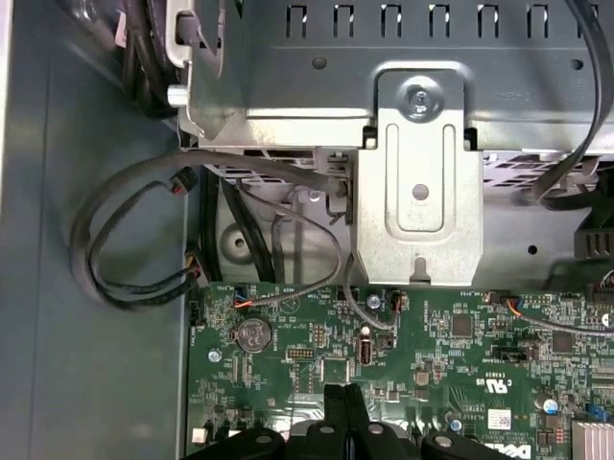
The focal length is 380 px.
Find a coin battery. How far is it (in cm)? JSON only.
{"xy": [254, 333], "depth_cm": 22.1}
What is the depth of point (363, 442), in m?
0.099
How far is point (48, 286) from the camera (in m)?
0.116
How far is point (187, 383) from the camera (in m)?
0.231
